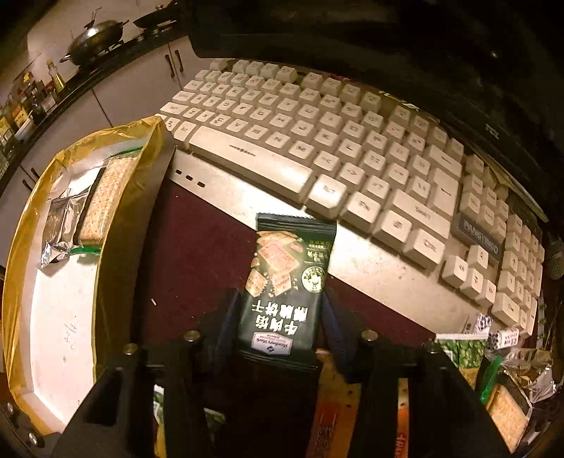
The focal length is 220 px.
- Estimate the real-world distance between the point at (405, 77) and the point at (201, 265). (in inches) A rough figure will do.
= 9
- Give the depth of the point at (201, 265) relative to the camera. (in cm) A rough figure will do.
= 14
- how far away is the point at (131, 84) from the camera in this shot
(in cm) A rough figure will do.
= 56
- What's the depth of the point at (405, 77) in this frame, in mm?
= 125
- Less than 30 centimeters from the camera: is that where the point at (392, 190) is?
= Yes.
